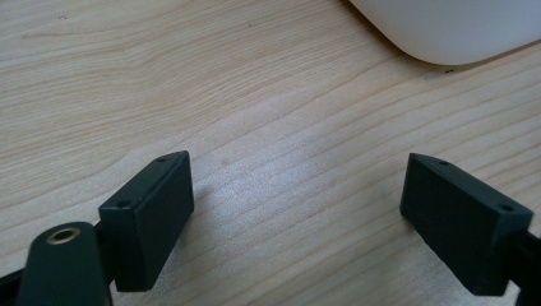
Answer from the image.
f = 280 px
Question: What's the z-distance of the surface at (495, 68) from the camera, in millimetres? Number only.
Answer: 137

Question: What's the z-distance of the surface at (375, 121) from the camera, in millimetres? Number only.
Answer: 122

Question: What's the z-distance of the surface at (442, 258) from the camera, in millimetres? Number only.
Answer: 71

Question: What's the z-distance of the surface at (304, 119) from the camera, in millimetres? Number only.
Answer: 122

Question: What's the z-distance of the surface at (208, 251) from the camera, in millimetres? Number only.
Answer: 97

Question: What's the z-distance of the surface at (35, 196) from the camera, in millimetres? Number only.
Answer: 105

